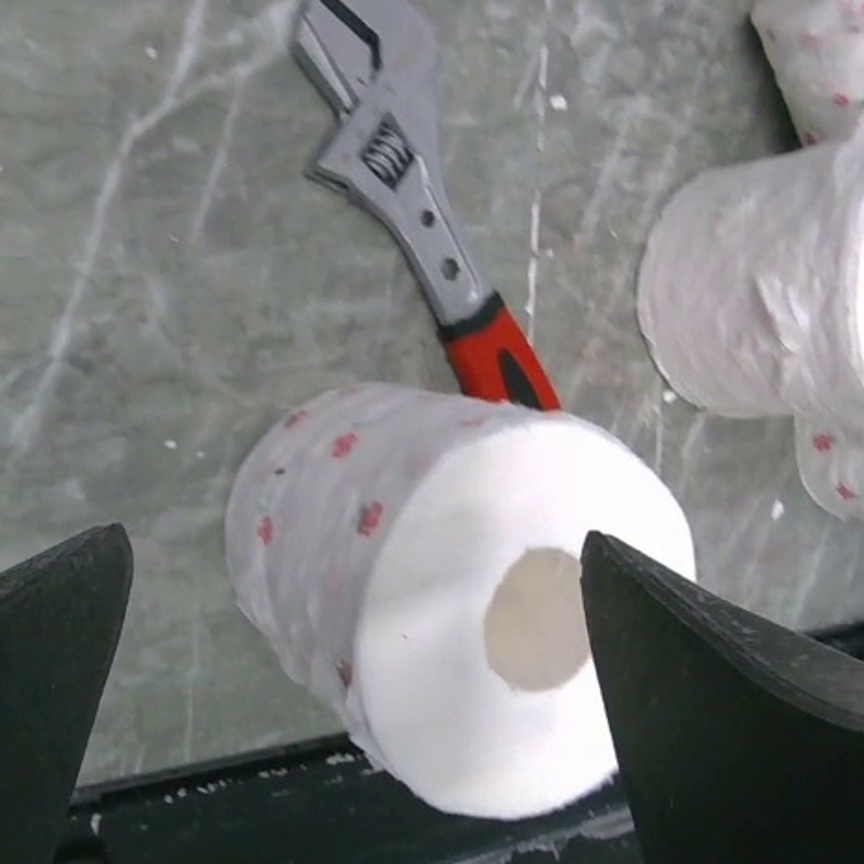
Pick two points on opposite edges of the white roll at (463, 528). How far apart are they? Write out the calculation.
Physical size ≈ 9.4 cm
Opposite edges: (371, 757), (513, 405)
Size in pixels = √((513 - 371)² + (757 - 405)²) = 380 px
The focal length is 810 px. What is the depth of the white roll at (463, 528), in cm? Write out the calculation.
Distance = focal length × physical size / size in pixels = 810 × 9.4 / 380 = 20.0 cm
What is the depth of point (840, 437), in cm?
40.0
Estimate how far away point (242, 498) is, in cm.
27.3
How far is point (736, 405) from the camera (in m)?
0.35
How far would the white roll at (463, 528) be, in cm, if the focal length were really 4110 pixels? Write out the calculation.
Distance = focal length × physical size / size in pixels = 4110 × 9.4 / 380 = 101.7 cm
